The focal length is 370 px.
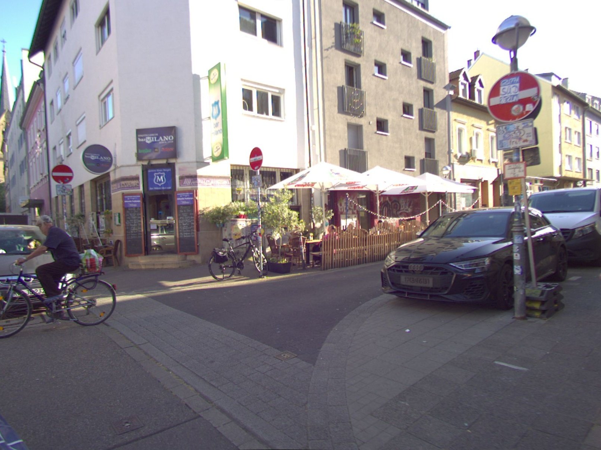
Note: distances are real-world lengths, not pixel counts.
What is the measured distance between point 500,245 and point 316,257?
267 inches

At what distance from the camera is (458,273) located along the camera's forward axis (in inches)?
199

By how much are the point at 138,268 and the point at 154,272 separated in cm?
139

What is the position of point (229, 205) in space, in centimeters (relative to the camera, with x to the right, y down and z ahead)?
(-238, -63, 1238)

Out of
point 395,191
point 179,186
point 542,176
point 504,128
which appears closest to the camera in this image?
point 504,128

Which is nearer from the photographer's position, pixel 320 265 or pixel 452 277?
pixel 452 277

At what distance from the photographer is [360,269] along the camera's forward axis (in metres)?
10.1

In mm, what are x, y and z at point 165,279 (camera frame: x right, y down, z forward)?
(-3479, 1361, 9481)

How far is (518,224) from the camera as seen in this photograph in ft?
17.7

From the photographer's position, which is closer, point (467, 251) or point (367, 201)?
point (467, 251)

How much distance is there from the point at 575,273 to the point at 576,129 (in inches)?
1707

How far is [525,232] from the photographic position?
4805mm

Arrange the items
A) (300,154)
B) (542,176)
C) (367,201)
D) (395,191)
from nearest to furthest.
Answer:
1. (300,154)
2. (395,191)
3. (367,201)
4. (542,176)

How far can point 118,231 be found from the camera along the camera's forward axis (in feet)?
42.4

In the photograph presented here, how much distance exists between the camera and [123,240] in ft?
40.7

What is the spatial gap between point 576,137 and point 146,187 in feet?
153

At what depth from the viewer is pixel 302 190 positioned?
15247mm

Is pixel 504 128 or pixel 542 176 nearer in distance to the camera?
pixel 504 128

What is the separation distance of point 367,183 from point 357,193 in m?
4.45

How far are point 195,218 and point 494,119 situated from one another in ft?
30.6

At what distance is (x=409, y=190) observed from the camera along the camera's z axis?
16.4 metres

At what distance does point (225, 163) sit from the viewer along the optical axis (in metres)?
12.8

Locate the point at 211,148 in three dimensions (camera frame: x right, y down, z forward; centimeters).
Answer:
(-302, -251, 1250)
